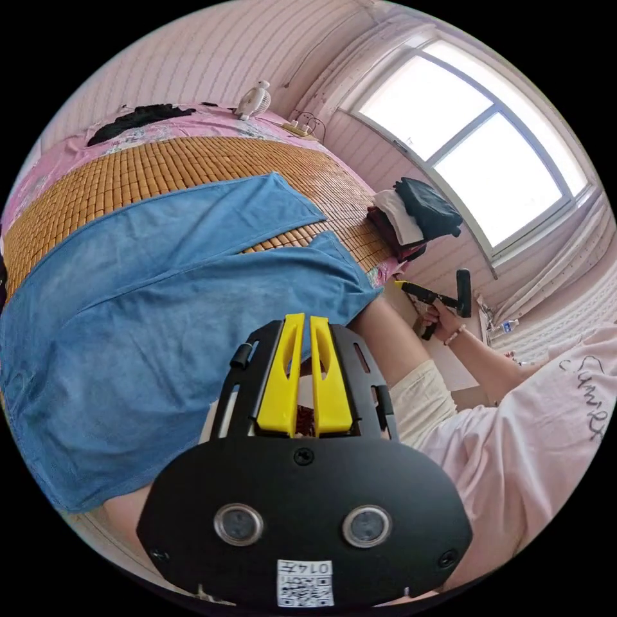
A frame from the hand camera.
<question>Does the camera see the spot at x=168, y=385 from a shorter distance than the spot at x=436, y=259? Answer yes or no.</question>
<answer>yes</answer>
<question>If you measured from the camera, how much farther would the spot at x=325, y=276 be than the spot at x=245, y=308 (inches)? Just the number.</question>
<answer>6.0</answer>
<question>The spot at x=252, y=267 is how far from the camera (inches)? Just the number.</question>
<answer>15.6</answer>
